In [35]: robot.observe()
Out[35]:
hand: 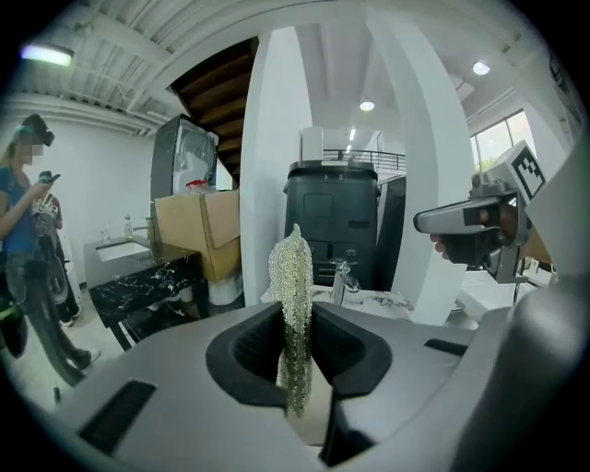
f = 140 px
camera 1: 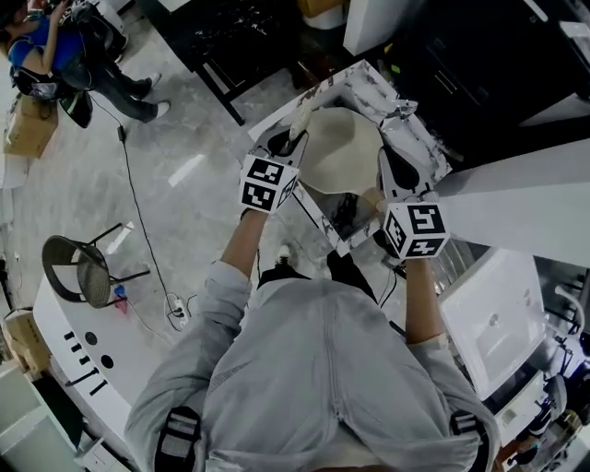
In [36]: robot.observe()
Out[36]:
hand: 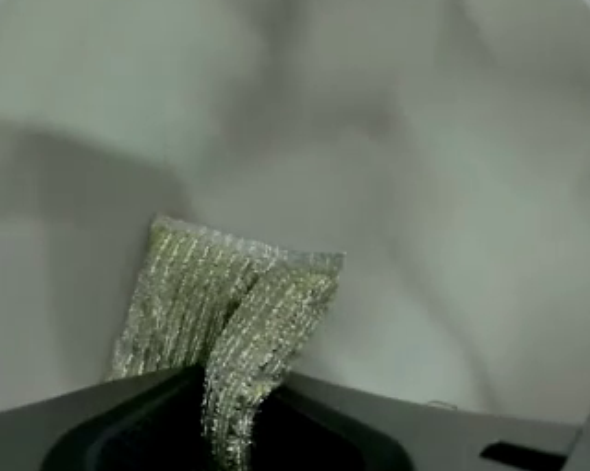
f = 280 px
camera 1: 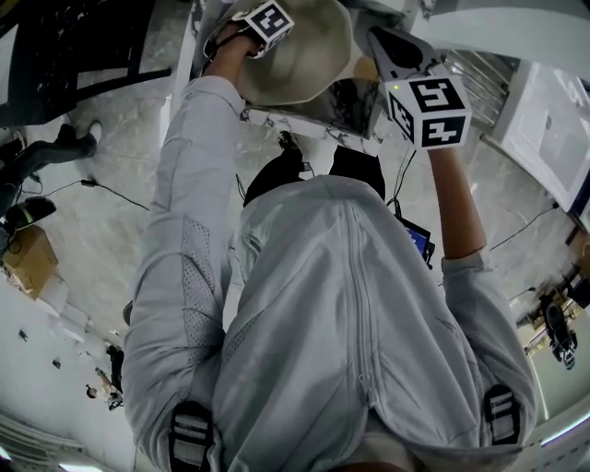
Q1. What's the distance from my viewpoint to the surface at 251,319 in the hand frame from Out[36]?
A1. Around 0.089 meters.

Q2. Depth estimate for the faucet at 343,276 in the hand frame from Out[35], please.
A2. Around 0.372 meters.

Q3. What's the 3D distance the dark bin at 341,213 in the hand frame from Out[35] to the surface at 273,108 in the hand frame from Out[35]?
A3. Around 0.925 meters.

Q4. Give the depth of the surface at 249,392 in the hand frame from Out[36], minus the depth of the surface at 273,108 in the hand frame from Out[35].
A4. -0.740 meters.

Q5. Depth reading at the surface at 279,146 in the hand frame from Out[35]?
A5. Around 1.017 meters.

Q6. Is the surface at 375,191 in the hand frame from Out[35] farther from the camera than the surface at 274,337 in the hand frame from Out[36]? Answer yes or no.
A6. Yes.

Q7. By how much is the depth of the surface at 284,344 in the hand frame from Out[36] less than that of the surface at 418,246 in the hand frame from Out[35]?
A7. 0.372 meters.

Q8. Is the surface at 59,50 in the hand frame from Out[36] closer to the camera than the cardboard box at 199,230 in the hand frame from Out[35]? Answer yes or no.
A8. Yes.

